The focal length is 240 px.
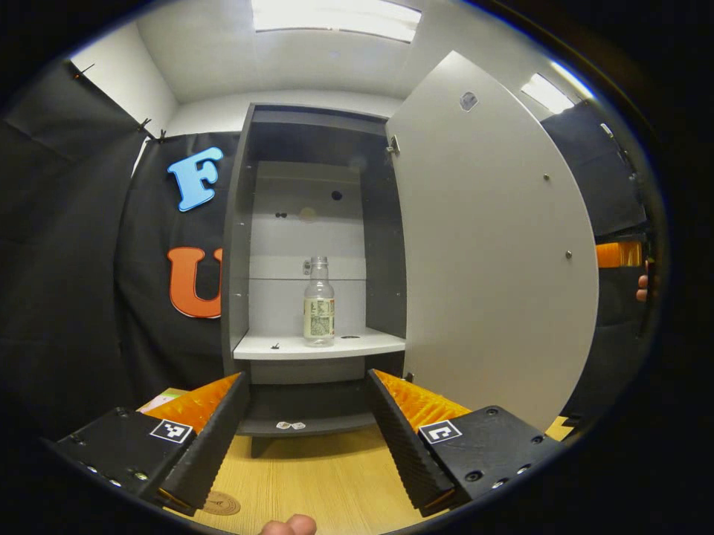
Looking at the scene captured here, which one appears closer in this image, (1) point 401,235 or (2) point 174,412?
(2) point 174,412

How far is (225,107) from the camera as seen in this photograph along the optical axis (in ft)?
4.272

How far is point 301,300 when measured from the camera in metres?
0.661

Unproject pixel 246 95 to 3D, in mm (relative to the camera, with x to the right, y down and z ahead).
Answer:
(-837, -1696, 1354)

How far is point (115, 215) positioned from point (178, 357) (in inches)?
29.18

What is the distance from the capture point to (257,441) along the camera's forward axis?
41.7cm

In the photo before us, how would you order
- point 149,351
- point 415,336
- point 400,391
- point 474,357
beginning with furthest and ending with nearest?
point 149,351 > point 415,336 > point 474,357 > point 400,391

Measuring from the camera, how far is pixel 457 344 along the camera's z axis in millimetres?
322

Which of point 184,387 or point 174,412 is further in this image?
point 184,387

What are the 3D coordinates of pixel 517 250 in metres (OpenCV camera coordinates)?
(0.192, -0.023, 0.235)

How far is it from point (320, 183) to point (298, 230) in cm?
19.5

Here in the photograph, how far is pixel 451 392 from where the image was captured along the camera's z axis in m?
0.305

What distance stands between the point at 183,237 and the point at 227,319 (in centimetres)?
63.5

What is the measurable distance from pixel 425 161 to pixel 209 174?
2.928 feet

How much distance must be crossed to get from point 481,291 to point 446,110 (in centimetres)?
34.0

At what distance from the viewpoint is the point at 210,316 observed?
733 mm

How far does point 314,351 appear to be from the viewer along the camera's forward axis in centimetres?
40.4

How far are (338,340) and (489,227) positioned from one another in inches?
15.61

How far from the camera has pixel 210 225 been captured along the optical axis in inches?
30.88

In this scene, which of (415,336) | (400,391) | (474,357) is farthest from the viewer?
(415,336)

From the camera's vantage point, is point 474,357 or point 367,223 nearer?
point 474,357

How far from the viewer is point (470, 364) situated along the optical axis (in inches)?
11.28

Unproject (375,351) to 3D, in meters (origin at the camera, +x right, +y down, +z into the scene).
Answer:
(0.041, 0.181, 0.432)
